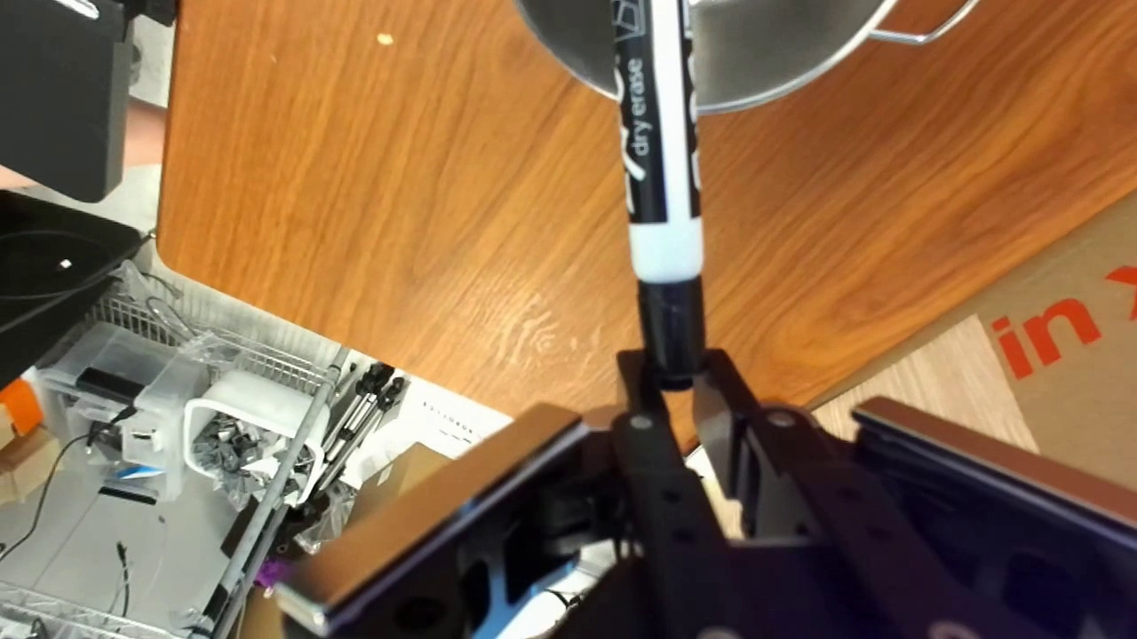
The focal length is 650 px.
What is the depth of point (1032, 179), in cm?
24.3
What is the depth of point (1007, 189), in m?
0.248
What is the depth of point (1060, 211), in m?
0.250
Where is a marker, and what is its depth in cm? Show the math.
Location: (677, 327)
Opposite edges: (626, 192), (699, 187)
Span in the image = sqrt((699 - 626)**2 + (192 - 187)**2) = 73 px
Physical span ~ 1.6 cm
Depth = focal length * physical span / span in the image = 650 * 1.6 / 73 = 14.2 cm
